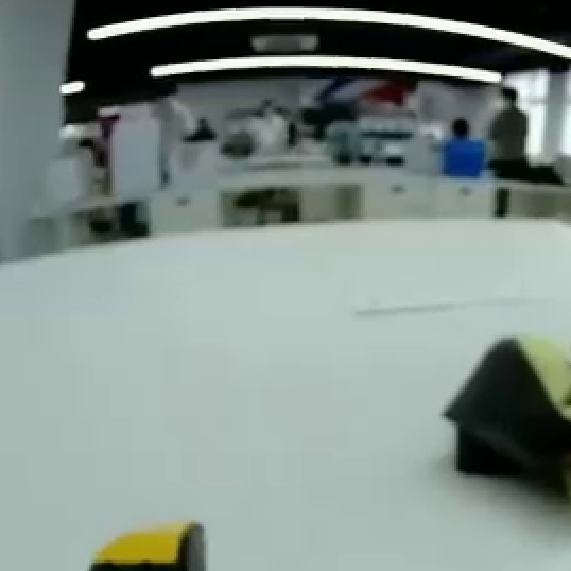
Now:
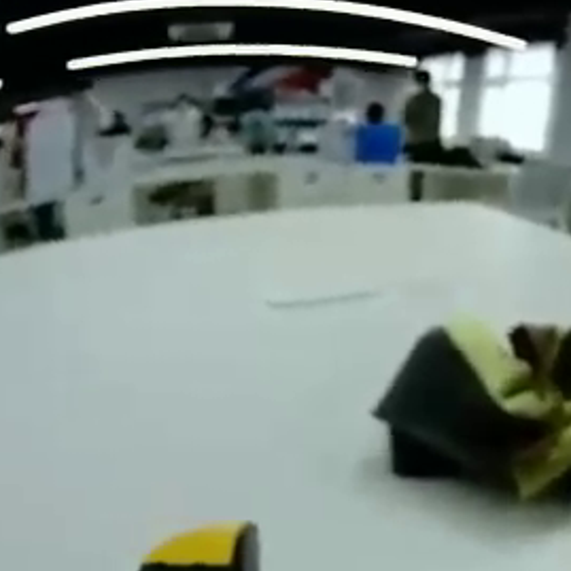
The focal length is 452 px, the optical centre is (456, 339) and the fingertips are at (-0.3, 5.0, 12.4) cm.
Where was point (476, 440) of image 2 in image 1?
[537, 444]
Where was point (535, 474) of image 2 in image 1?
out of view
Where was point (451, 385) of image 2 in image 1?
[517, 391]
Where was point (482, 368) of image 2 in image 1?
[548, 377]
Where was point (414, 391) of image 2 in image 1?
[482, 396]
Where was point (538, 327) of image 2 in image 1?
out of view
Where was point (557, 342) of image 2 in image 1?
out of view
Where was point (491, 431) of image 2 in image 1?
[551, 437]
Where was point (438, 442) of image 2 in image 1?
[502, 444]
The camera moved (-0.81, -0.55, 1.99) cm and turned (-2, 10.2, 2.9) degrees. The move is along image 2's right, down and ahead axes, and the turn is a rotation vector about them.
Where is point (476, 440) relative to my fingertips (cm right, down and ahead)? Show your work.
Match in image 1: (537, 444)
Lens distortion: too large to triangulate
Estimated depth ≈ 25.5 cm
Right of the camera = (x - centre x) × depth / focal length = (476 - 456) × 25.5 / 452 = 1.1 cm
Down from the camera = (y - centre y) × depth / focal length = (440 - 339) × 25.5 / 452 = 5.7 cm
Offset = (right, down, depth) - fingertips = (1.1, 5.7, 25.5) - (-0.3, 5.0, 12.4) = (1.4, 0.7, 13.1) cm
Between the fingers? no
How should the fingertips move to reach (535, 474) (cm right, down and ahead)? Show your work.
Match in image 1: out of view, so can't triangulate
Estimated depth ≈ 26.3 cm
Right of the camera ≈ 4.8 cm
Down from the camera ≈ 8.2 cm
Offset = (right, down, depth) - fingertips = (4.8, 8.2, 26.3) - (-0.3, 5.0, 12.4) = (5.1, 3.2, 13.9) cm
Between the fingers? no
